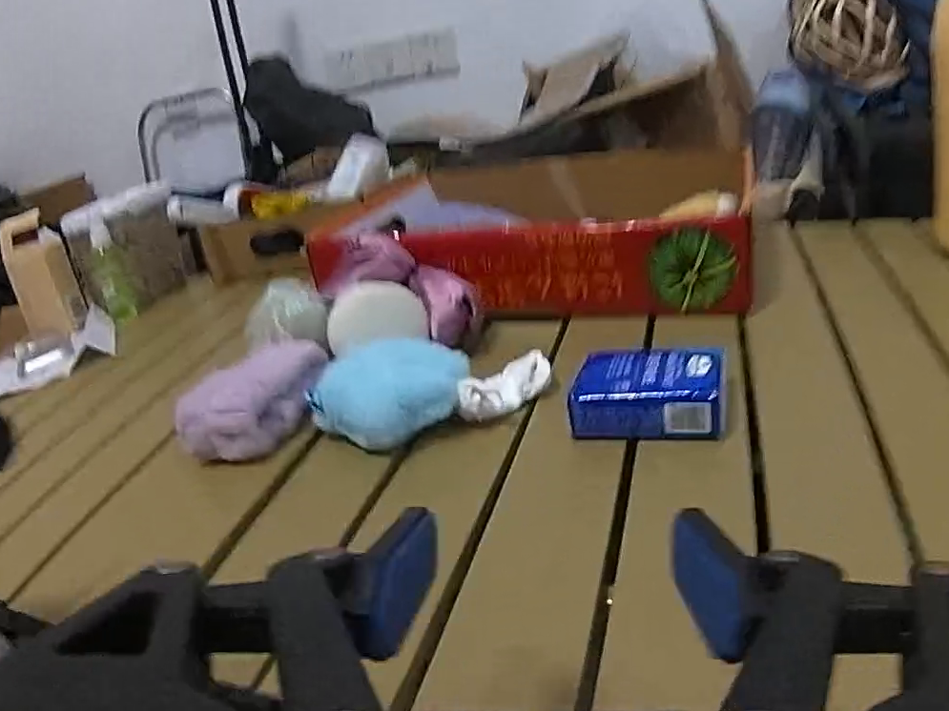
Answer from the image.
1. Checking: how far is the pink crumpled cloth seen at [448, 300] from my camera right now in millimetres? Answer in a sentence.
Seen from the camera, the pink crumpled cloth seen at [448, 300] lies at a depth of 441 millimeters.
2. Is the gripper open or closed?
It is open.
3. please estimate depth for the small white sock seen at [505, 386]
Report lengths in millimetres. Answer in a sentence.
The camera is separated from the small white sock seen at [505, 386] by 385 millimeters.
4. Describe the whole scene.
A slatted tan table holds a blue rectangular packet and a cluster of soft-looking items in light blue, lilac, pink and white. Behind them is a red cardboard box with a round green picture on its front, with bottles, cartons and other clutter around it against a pale wall. The two fingers of a gripper with blue pads reach in at the bottom of the view.
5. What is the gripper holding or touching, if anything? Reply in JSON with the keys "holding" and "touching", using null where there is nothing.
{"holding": null, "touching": null}
